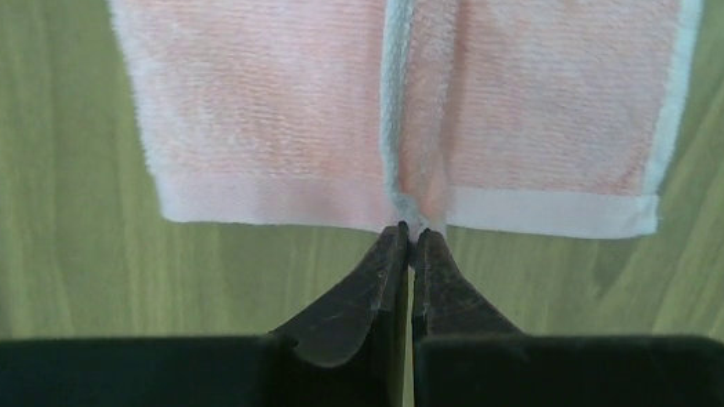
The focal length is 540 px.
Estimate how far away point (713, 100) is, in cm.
16.8
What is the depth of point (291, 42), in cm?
18.4
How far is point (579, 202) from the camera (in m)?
0.19
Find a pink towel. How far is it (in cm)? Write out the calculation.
Location: (512, 97)
Edges: (119, 39), (694, 39)
Size in the image = 694 − 119 = 575 px
True size ≈ 19.2 cm
Distance from the camera = focal length × true size ÷ size in the image = 540 × 19.2 ÷ 575 = 18.0 cm
